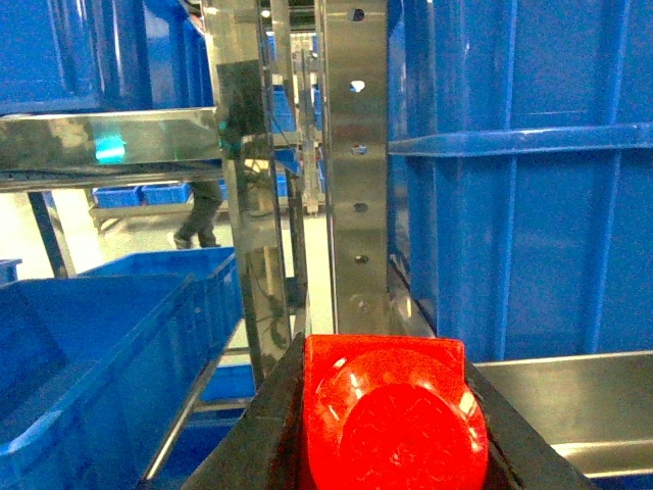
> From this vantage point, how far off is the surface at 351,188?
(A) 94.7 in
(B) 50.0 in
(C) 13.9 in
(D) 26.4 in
C
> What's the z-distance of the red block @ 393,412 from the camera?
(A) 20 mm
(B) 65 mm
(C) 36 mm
B
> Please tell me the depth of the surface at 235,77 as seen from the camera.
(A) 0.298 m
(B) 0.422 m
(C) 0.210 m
A
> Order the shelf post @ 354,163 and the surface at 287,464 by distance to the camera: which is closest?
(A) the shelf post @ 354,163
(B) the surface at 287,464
B
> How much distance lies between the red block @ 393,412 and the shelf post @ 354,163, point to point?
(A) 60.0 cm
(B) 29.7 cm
B
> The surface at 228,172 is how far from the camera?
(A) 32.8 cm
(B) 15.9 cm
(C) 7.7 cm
A
